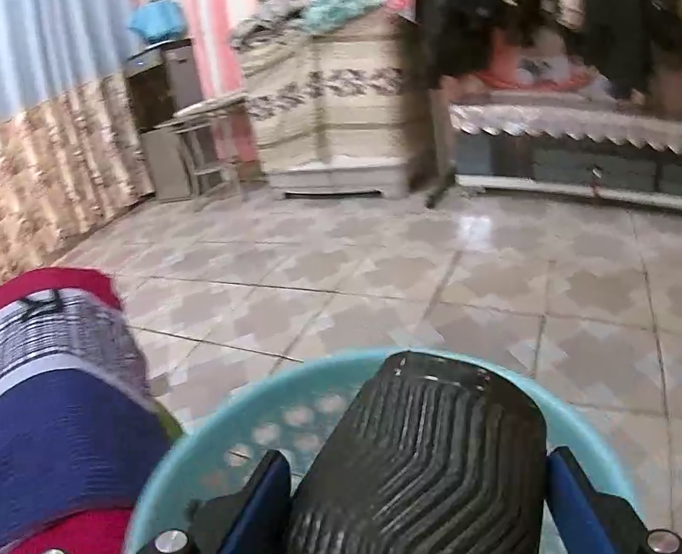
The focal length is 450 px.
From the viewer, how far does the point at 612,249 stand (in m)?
1.27

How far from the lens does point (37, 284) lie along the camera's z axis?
1.587 feet

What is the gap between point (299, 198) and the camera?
2.19 m

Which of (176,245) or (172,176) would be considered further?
(172,176)

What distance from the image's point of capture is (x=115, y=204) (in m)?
2.70

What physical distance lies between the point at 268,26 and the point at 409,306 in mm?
1389

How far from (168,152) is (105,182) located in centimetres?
48.2

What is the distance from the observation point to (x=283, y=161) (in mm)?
2058

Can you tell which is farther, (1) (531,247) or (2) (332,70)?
(2) (332,70)

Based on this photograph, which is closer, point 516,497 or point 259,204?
point 516,497

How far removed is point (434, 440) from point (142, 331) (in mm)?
1452

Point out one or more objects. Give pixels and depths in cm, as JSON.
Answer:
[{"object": "black ribbed cup", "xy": [414, 511], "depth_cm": 8.5}]

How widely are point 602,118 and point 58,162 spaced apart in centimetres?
286.2

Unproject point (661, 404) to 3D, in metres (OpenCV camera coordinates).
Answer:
(0.649, 0.247, 0.709)

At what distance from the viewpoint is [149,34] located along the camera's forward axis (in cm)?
228.4

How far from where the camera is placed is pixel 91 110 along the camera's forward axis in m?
2.39

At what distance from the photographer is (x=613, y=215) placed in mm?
1493

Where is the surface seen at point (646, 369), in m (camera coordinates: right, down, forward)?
(0.671, 0.191, 0.801)
